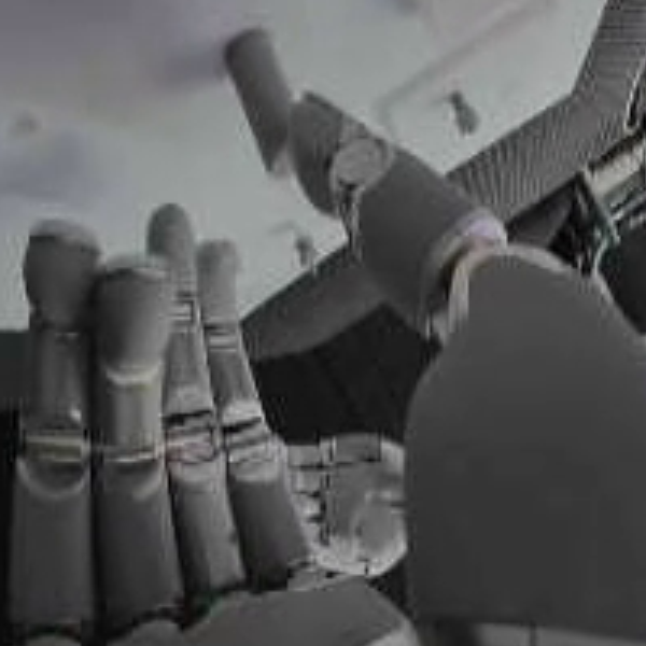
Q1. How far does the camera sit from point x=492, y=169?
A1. About 0.429 metres.

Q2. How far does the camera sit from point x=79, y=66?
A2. About 0.105 metres.

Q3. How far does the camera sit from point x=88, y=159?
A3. About 0.141 metres.

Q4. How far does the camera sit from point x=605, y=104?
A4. About 0.421 metres.

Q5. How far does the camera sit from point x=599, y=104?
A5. About 0.406 metres.

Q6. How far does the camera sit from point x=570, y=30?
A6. About 0.231 metres.

